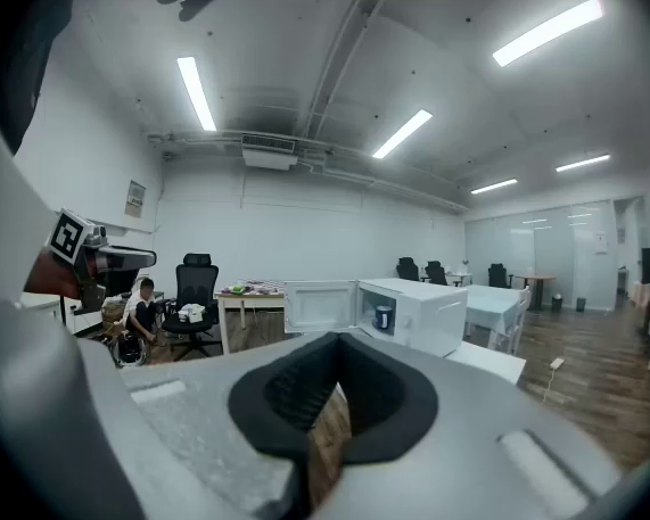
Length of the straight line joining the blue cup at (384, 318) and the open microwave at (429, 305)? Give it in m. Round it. 0.3
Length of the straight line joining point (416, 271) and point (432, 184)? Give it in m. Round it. 3.1
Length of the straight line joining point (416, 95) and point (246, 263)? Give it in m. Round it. 4.4
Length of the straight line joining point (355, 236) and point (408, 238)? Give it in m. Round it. 1.6
